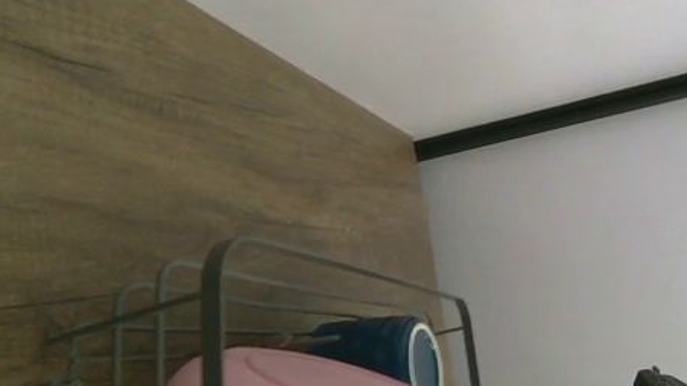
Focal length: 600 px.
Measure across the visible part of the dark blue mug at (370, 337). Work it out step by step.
Actual span ≈ 10.2 cm
Edge pixels: (328, 323), (442, 362)
Span in the image = √((442 − 328)² + (362 − 323)²) = 120 px
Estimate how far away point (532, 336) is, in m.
0.892
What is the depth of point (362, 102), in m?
0.760
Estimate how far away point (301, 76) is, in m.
0.625
